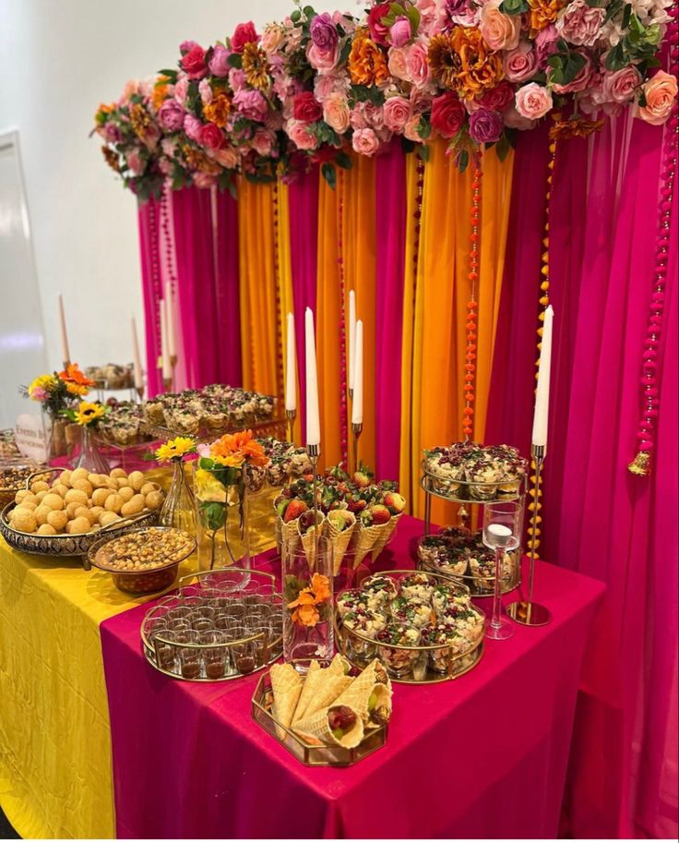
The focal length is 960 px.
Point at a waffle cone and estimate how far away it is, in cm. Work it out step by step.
Position in the image: (284, 692)
Edge pixels: (281, 737), (285, 665)
Size in the image = √((285 - 281)² + (737 - 665)²) = 72 px
Real size ≈ 10.2 cm
Distance from the camera = focal length · real size / size in the image = 960 · 10.2 / 72 = 136.0 cm
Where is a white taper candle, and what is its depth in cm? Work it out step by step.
Position in the image: (543, 382)
Edge pixels: (545, 452), (551, 305)
Size in the image = √((551 - 545)² + (452 - 305)²) = 147 px
Real size ≈ 24.0 cm
Distance from the camera = focal length · real size / size in the image = 960 · 24.0 / 147 = 156.7 cm
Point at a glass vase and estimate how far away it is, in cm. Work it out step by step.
Position in the image: (307, 600)
Edge pixels: (303, 672), (313, 528)
Size in the image = √((313 - 303)² + (672 - 528)²) = 144 px
Real size ≈ 21.6 cm
Distance from the camera = focal length · real size / size in the image = 960 · 21.6 / 144 = 144.0 cm
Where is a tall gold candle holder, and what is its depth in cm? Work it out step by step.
Position in the image: (529, 606)
Edge pixels: (529, 624), (538, 445)
Size in the image = √((538 - 529)² + (624 - 445)²) = 179 px
Real size ≈ 30.3 cm
Distance from the camera = focal length · real size / size in the image = 960 · 30.3 / 179 = 162.5 cm
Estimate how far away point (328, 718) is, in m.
1.273
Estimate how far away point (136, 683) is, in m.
1.528
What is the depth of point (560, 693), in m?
1.636
